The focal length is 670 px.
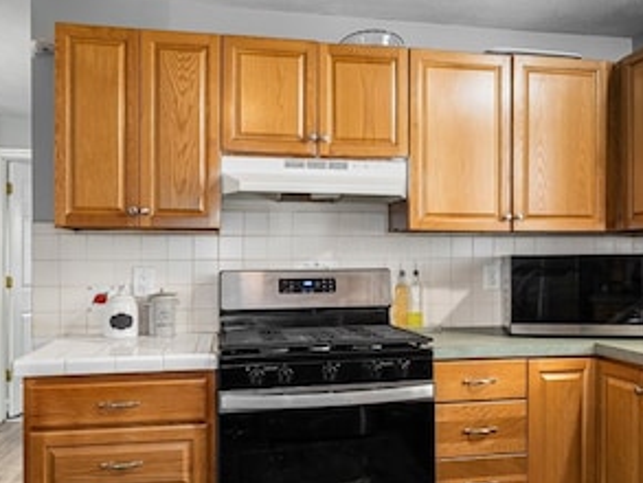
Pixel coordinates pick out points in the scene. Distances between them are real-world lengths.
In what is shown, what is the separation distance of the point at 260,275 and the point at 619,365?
57.4 inches

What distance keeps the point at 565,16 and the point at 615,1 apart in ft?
0.79

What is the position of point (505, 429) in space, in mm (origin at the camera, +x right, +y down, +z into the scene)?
(687, 699, 2470)

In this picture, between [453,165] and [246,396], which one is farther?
[453,165]

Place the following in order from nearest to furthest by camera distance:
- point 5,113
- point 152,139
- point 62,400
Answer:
point 62,400, point 152,139, point 5,113

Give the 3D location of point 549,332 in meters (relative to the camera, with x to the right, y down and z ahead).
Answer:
(0.95, 0.38, 2.76)

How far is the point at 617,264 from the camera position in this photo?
267cm

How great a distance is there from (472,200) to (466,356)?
705mm

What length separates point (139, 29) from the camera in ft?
8.76

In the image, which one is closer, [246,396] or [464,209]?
[246,396]

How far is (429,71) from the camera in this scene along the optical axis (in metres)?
2.79

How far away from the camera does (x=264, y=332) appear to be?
8.98 feet

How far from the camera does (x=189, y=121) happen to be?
2603 millimetres

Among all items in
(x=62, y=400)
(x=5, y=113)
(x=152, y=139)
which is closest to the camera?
(x=62, y=400)

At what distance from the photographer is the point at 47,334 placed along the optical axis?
2.84 m

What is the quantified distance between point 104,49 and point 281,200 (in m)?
0.92

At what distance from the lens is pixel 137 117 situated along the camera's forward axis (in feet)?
8.44

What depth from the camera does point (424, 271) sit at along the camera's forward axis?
3.13 metres

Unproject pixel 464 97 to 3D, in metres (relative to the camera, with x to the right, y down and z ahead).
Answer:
(0.60, -0.60, 2.82)

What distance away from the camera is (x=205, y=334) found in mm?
2866

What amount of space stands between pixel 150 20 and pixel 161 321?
1.29 m

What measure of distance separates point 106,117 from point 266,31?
884 mm

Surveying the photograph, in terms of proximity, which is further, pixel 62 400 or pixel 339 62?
pixel 339 62
